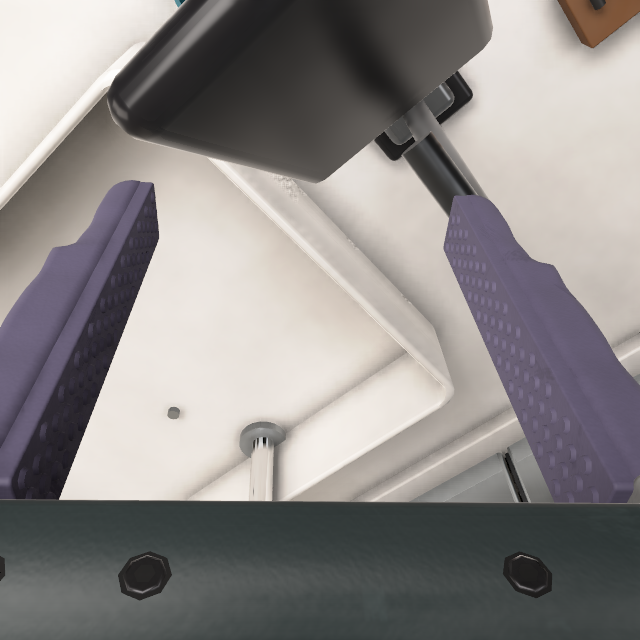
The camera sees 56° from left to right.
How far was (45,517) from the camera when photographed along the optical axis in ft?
0.198

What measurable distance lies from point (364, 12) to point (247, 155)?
7.0cm

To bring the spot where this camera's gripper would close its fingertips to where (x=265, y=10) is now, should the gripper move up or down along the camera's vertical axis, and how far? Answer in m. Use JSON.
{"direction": "up", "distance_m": 0.054}

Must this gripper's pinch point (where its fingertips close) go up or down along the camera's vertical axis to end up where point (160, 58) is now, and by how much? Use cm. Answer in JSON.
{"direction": "up", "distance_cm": 4.4}

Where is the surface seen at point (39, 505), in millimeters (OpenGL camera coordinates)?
(-29, -19, -61)

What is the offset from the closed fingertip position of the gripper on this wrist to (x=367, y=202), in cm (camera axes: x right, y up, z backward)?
(5.5, 9.7, -47.3)

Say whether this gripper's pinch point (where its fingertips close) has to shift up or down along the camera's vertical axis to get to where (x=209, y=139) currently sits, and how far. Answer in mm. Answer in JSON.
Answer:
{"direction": "up", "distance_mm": 33}

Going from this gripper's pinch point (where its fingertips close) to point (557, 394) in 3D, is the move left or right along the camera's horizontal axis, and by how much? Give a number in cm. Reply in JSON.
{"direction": "right", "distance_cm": 4.4}

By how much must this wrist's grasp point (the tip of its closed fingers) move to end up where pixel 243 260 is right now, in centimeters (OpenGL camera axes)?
(-8.2, 3.8, -50.8)

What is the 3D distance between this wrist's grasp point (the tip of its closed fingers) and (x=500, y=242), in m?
0.054

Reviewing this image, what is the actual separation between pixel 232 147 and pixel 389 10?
0.071 m

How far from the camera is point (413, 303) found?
71.7 centimetres

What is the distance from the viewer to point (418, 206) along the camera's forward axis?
644 mm

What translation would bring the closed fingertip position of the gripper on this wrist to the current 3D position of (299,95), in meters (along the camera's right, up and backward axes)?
(-0.003, 0.052, -0.048)

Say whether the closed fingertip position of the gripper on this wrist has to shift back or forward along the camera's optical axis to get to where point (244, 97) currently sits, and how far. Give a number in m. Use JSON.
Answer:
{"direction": "forward", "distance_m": 0.026}

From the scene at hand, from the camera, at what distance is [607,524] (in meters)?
0.064

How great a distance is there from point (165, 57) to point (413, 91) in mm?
148

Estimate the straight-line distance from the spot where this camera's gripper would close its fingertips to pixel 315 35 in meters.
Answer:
0.062

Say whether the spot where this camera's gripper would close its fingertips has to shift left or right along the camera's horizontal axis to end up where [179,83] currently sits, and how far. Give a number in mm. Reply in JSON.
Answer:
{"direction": "left", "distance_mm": 36}

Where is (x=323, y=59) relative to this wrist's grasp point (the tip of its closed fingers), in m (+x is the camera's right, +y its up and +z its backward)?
(0.005, 0.059, -0.035)
